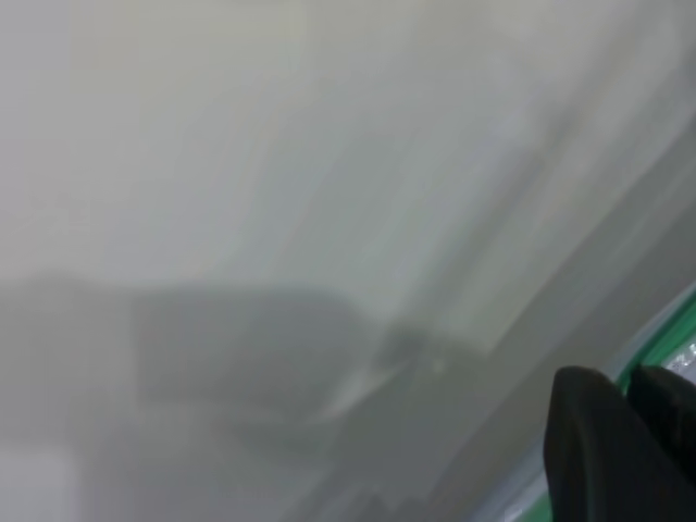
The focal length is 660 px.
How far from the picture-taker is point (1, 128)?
15.9cm
